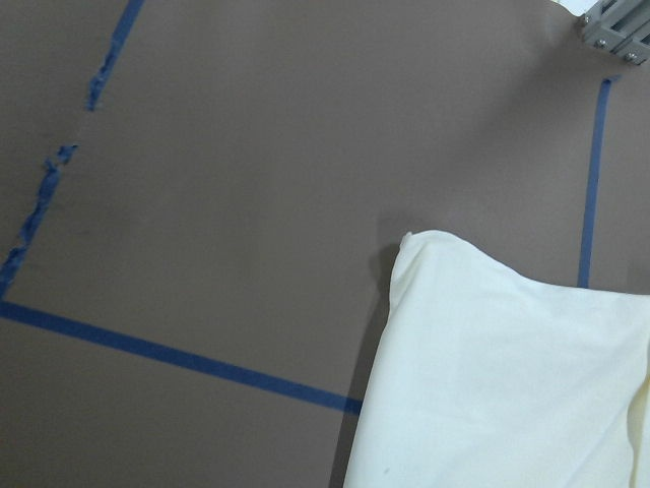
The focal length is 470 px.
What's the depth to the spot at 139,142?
approximately 32.9 centimeters
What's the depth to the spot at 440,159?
approximately 37.9 centimeters
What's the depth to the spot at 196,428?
approximately 29.2 centimeters
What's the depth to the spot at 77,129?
approximately 32.2 centimeters
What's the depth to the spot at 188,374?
approximately 29.8 centimeters
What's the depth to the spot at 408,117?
approximately 38.1 centimeters
